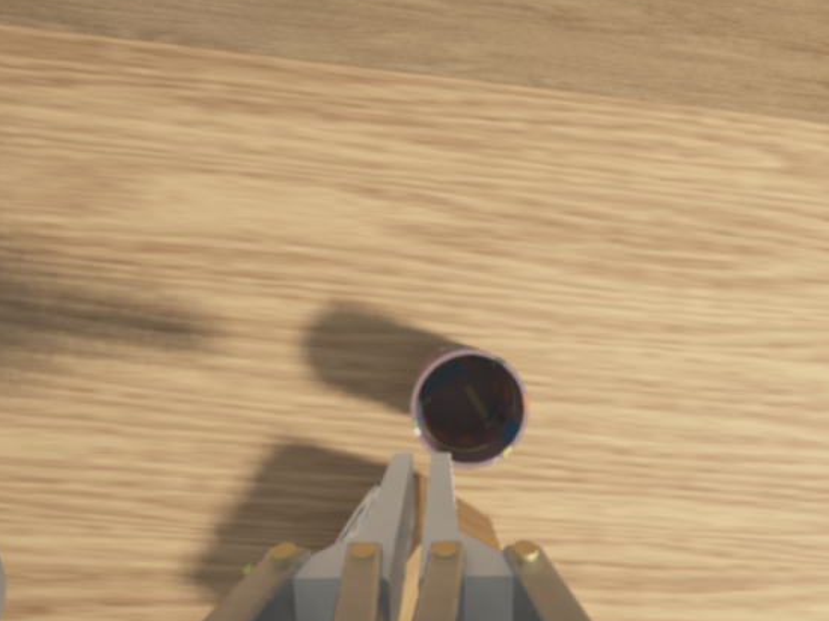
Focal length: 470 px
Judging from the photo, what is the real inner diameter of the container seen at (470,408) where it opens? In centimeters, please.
4.7
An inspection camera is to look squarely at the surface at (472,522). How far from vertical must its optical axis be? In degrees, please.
90
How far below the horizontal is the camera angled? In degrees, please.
88
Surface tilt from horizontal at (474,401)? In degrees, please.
0
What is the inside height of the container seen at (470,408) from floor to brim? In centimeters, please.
6.9
